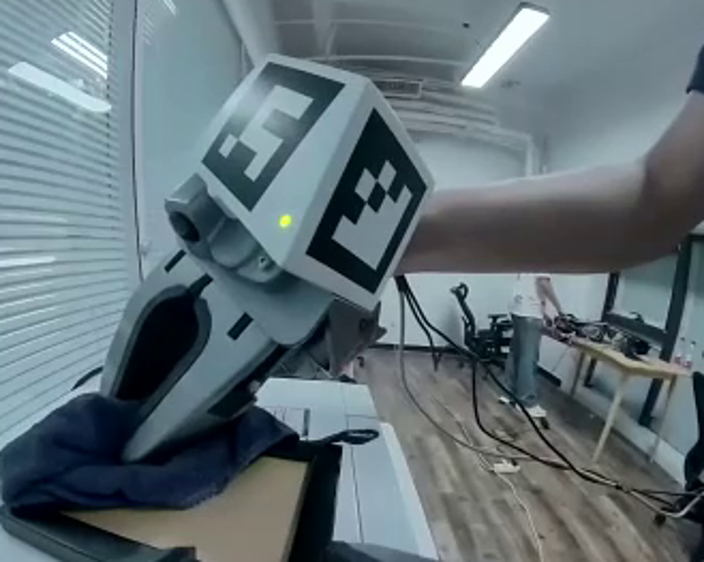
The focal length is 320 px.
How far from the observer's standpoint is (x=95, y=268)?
0.50 m

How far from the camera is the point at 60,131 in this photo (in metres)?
0.41

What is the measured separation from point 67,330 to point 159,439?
1.572ft

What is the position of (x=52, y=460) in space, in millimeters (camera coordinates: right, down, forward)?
(-130, 73, 86)

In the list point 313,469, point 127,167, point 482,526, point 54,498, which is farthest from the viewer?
point 482,526

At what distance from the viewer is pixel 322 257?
4.21 inches

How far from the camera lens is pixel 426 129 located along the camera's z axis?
12.335 ft

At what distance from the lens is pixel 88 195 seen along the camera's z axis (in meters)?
0.49

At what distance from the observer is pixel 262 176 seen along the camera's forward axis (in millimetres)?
109

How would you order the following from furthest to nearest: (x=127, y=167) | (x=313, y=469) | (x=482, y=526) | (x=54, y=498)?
1. (x=482, y=526)
2. (x=127, y=167)
3. (x=313, y=469)
4. (x=54, y=498)

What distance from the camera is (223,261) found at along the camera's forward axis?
5.01 inches

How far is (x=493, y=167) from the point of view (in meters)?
3.77

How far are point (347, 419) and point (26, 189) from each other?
0.55 meters

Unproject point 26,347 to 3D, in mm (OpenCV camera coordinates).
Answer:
(-460, 64, 310)

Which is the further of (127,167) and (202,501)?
(127,167)

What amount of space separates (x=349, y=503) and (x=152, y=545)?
102mm

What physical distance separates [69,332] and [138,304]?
43.4 centimetres

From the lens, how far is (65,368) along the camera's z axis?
0.38 metres

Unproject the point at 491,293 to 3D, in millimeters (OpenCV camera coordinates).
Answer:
(1540, 94, 3723)

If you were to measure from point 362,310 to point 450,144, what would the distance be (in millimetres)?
4089

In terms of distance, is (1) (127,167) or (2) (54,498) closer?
(2) (54,498)

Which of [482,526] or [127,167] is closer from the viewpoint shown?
[127,167]

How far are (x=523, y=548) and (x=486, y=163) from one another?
11.954ft
